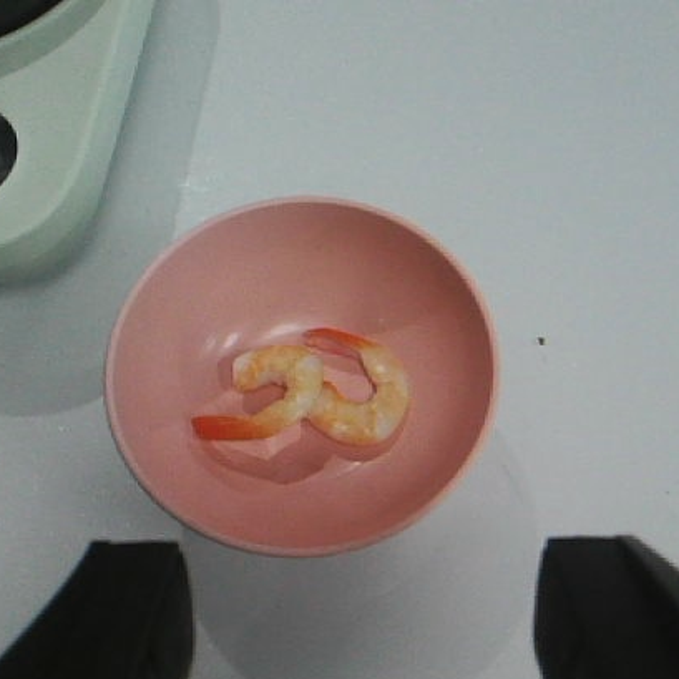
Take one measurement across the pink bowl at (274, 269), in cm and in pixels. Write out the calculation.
Actual size ≈ 13.2 cm
Edges: (107, 376), (495, 376)
Apparent size = 495 - 107 = 388 px
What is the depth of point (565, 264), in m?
0.365
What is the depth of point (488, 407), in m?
0.272
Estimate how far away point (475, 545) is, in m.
0.315
